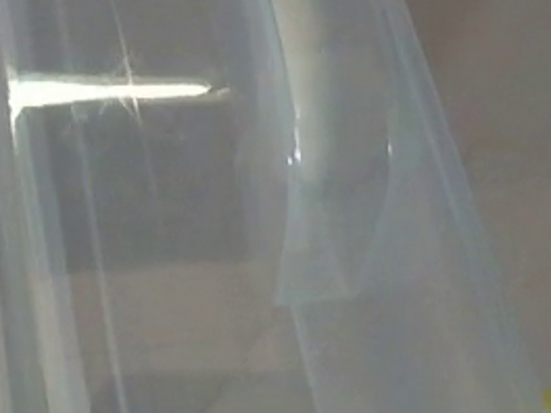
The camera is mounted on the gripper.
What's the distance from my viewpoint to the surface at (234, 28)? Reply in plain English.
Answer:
Somewhere near 31.3 centimetres.
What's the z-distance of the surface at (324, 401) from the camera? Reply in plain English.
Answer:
27.2 centimetres from the camera.
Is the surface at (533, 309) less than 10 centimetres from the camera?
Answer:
No.
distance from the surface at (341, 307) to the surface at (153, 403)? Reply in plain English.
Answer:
approx 7.0 centimetres
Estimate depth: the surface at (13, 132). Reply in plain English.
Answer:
Estimated at 29.9 centimetres.
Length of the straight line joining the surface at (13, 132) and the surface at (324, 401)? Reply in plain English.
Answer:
The distance is about 14.7 centimetres.
